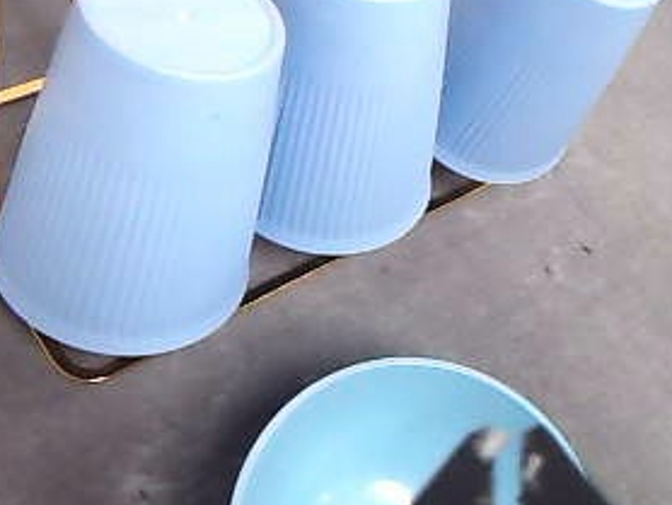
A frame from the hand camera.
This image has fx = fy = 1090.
Which of these is closer to the viewer: the spot at (109, 486) or the spot at (119, 201)?
spot at (119, 201)
Need depth of the spot at (95, 341) from the camera. [mm] Digits only.
359
What's the z-distance of the spot at (419, 172) from the camera? [mm] Digits only.
395
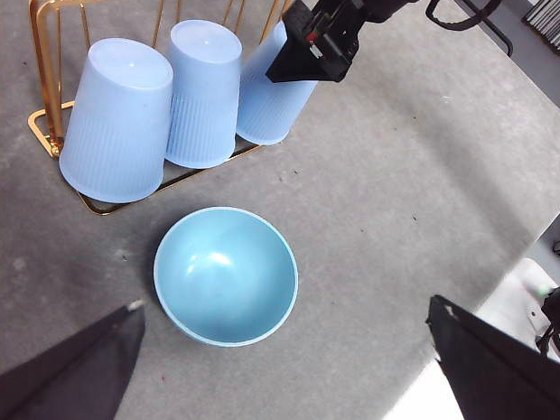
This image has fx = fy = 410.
Which of these is closer to the viewer: the spot at (503, 197) or the spot at (73, 183)?
spot at (73, 183)
Need depth of the spot at (367, 10) from the camera. [mm] Digits only.
318
What's the z-distance of the spot at (68, 280) from the camera? [mm] Digits only.
345
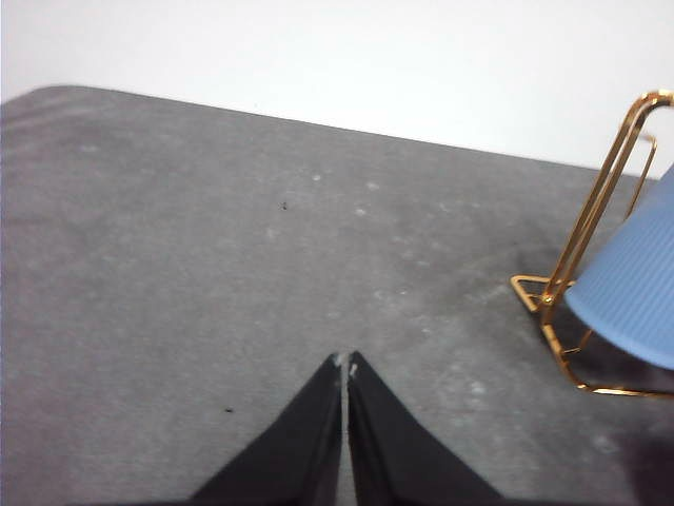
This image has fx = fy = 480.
Which of these is closer to the viewer: the spot at (500, 289) or the spot at (504, 214)?
spot at (500, 289)
Need depth of the spot at (405, 431) from the camera. [mm] Digits only.
83
What's the z-distance of the spot at (219, 271) from the camera? [mm] Digits only.
357
